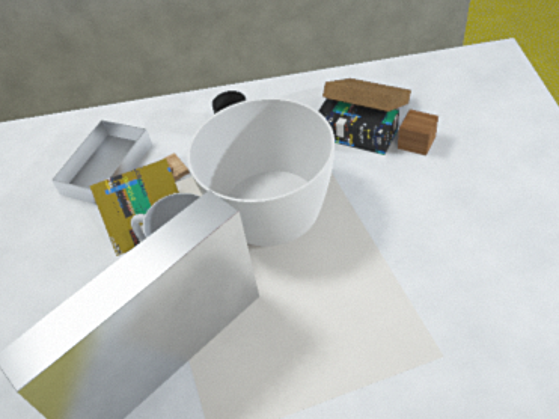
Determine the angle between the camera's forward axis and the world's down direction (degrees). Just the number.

41

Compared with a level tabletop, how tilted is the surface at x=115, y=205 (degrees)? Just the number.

40

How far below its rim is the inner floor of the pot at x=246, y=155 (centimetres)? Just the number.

11.1

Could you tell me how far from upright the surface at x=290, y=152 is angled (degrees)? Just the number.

14

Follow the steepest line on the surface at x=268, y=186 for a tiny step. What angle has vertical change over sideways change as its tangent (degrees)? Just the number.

0

